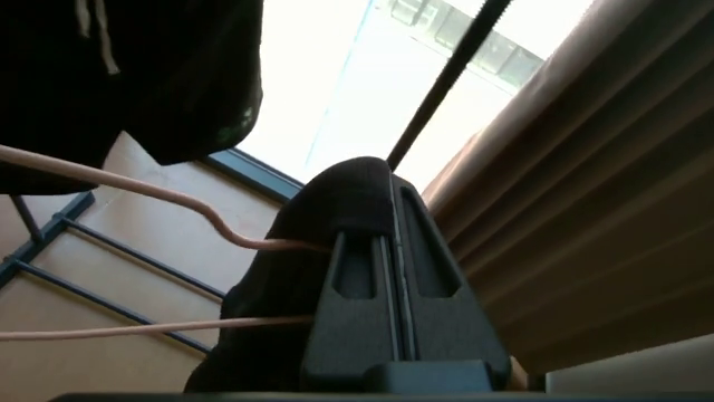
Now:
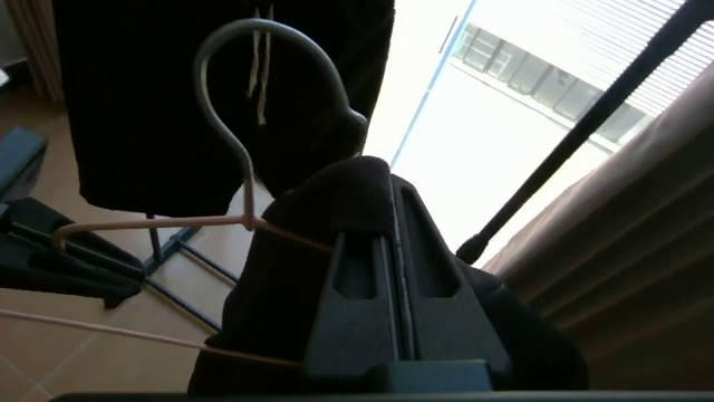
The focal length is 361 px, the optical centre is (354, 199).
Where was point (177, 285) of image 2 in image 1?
[70, 270]
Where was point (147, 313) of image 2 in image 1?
[31, 303]
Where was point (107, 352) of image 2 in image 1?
out of view
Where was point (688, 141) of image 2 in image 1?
[572, 82]
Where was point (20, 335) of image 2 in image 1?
out of view
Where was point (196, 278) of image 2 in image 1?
[92, 260]
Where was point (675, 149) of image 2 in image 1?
[561, 91]
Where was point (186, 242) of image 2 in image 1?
[76, 220]
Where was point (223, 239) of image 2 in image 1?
[126, 212]
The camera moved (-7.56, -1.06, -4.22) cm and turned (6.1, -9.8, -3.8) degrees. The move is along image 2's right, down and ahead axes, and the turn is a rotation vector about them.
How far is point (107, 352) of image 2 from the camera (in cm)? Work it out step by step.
Same point in image 1: out of view, so can't triangulate
Depth by eye ≈ 98.8 cm
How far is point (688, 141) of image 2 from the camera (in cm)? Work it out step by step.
Same point in image 1: (572, 82)
Lens distortion: too large to triangulate
Depth by eye ≈ 56.1 cm
